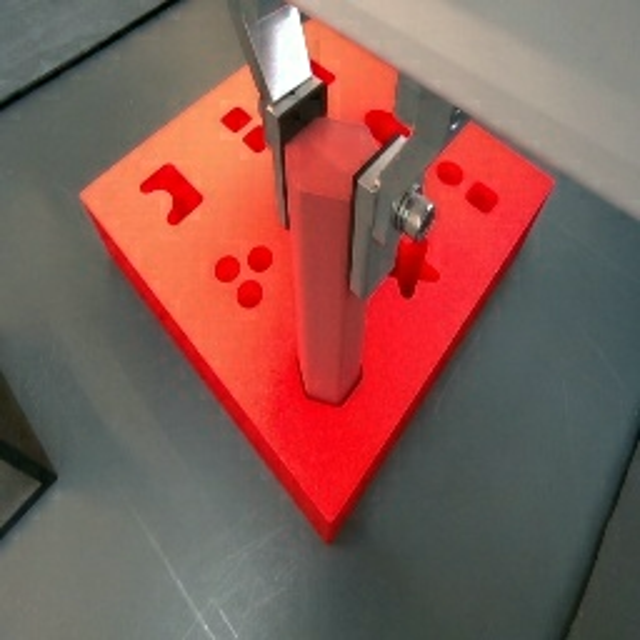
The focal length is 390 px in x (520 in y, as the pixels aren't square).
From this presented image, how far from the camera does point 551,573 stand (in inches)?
8.41

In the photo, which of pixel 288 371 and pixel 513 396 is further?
pixel 513 396

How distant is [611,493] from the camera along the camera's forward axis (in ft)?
0.756

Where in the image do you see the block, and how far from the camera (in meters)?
[238, 353], 0.211 meters

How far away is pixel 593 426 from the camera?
0.247m

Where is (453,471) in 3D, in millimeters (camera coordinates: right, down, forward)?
(85, 69, 236)

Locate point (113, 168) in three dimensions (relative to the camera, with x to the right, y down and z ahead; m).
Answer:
(-0.138, -0.079, 0.269)

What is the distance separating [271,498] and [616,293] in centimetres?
27.3

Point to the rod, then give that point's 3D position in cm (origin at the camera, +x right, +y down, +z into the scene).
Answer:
[326, 278], at (0.5, -1.1, 14.6)

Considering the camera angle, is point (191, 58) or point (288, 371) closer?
point (288, 371)

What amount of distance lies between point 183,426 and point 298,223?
0.156 meters

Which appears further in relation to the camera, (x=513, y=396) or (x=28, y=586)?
(x=513, y=396)

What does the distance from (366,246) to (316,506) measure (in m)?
0.101

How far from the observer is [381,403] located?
20.1 cm

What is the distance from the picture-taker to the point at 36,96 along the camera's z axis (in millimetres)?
375

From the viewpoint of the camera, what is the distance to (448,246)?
241mm

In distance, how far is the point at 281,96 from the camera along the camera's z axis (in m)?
0.133

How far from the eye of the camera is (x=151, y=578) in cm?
21.3

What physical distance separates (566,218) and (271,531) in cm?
29.2
